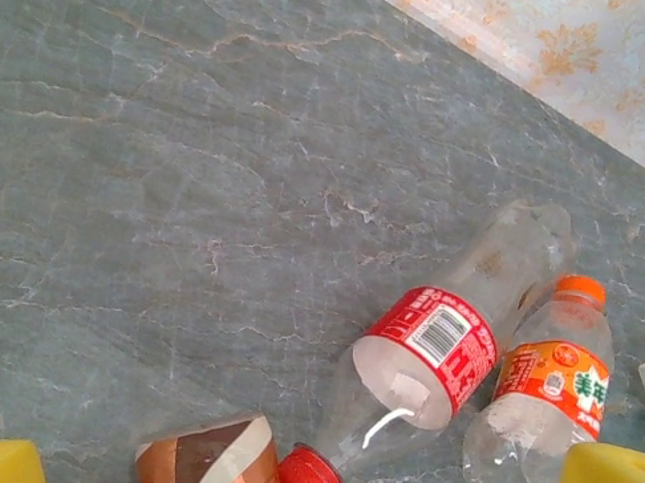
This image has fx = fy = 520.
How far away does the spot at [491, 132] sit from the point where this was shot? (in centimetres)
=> 44.1 centimetres
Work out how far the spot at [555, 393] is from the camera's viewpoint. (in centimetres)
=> 27.5 centimetres
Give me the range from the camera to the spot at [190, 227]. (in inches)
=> 11.9 inches
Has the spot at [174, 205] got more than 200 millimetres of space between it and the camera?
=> yes
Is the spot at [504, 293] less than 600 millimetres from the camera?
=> yes
